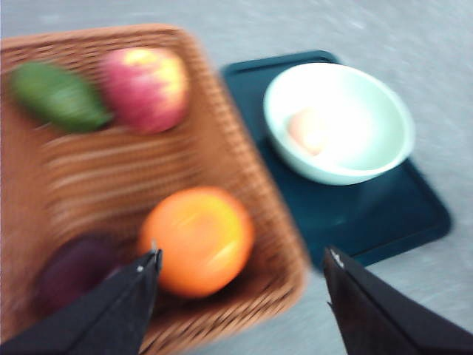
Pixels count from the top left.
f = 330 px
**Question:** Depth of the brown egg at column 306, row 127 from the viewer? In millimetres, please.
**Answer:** 358 mm.

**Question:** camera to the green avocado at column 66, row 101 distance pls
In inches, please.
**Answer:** 11.2 in.

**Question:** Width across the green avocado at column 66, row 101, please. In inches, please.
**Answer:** 1.8 in.

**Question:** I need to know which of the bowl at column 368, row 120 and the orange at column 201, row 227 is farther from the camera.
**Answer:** The bowl.

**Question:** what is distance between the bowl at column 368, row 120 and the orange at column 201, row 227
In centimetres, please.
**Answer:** 24.0 cm.

